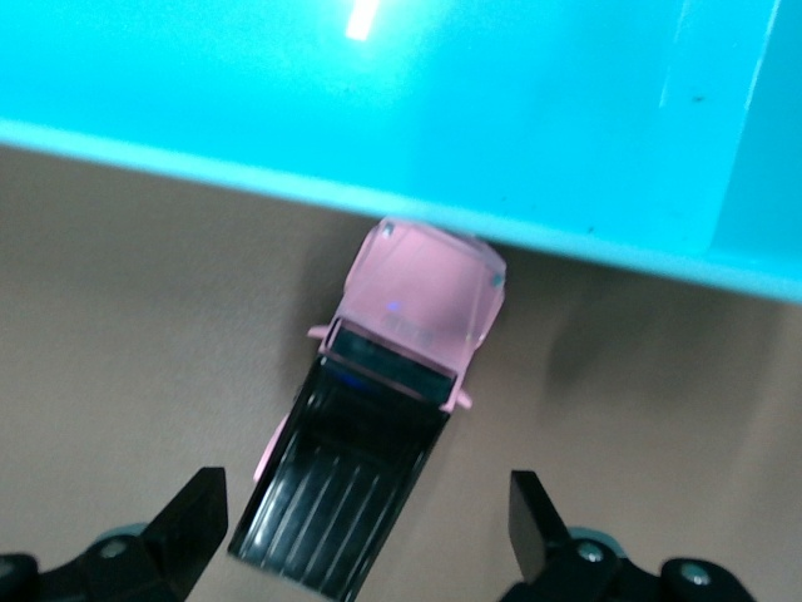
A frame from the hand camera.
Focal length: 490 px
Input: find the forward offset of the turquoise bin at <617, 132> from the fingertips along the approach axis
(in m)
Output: ~0.027 meters
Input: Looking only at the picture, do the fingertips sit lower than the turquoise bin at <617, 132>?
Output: yes
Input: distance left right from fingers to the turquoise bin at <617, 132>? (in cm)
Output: right: 9.0 centimeters
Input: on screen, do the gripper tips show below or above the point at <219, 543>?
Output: above
